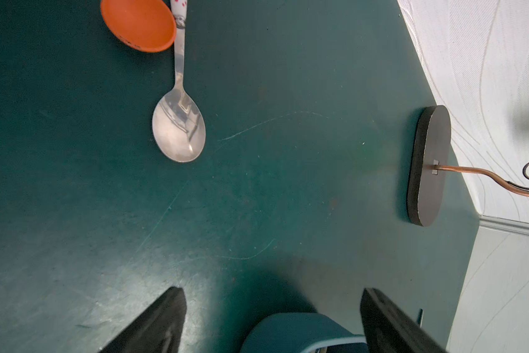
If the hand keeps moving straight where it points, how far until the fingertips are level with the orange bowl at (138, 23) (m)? 0.100 m
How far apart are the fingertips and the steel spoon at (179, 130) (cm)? 11.8 cm
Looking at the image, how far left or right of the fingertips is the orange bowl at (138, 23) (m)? left by 0.086 m
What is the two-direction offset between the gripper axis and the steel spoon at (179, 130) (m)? left by 0.065 m / up by 0.053 m
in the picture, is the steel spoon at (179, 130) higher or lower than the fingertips higher
